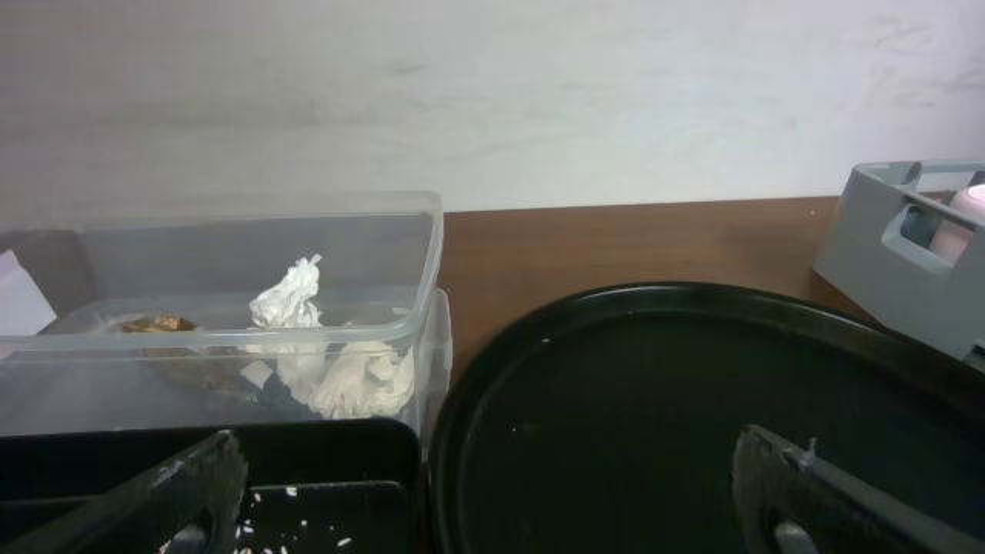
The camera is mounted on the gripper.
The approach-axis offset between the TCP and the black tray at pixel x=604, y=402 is 7.7 inches.
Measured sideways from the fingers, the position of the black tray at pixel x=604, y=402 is 2.9 inches to the right.
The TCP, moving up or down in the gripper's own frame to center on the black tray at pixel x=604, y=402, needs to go 5.9 inches down.
